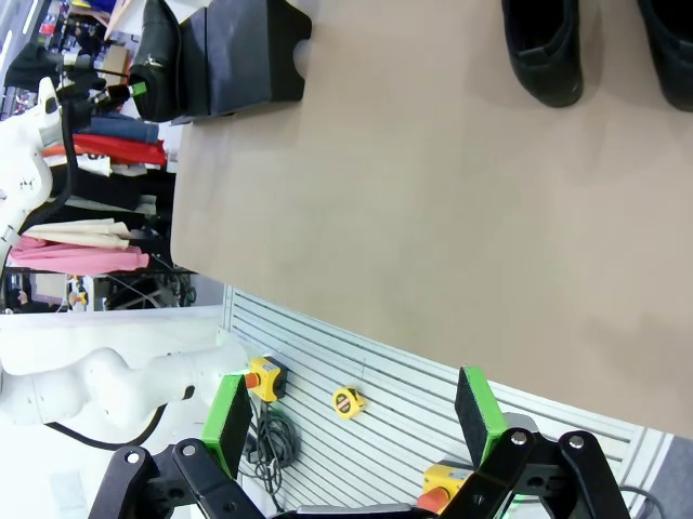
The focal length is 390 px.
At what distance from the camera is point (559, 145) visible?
1.129ft

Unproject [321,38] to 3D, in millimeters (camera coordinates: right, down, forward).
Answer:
(-41, -383, 582)

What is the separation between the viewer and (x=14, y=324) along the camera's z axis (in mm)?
1324

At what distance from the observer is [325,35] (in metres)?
0.575

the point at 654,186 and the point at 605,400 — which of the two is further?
the point at 605,400

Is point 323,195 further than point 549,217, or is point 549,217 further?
point 323,195

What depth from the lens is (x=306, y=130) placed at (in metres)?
0.607

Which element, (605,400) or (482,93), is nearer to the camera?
(605,400)

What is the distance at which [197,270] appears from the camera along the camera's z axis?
872 millimetres

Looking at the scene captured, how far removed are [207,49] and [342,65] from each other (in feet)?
1.092

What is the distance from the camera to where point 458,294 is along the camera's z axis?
1.412ft

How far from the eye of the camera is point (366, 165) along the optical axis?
52.2 cm

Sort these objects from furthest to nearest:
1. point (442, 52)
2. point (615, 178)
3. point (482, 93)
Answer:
point (442, 52)
point (482, 93)
point (615, 178)

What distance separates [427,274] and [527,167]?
171 mm

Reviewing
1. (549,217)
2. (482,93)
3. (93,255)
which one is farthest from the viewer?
(93,255)

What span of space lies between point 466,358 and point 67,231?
1.735 m

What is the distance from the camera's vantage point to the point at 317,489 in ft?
2.621

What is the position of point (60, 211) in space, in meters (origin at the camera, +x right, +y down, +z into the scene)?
(-1.285, -0.249, 1.428)

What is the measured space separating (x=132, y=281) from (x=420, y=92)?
3.320m

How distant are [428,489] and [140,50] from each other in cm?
92.7

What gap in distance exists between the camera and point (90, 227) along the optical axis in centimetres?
152.2

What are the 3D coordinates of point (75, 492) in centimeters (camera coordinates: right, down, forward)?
(-144.8, 121.0, 148.5)

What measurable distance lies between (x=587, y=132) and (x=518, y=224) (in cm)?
12.2
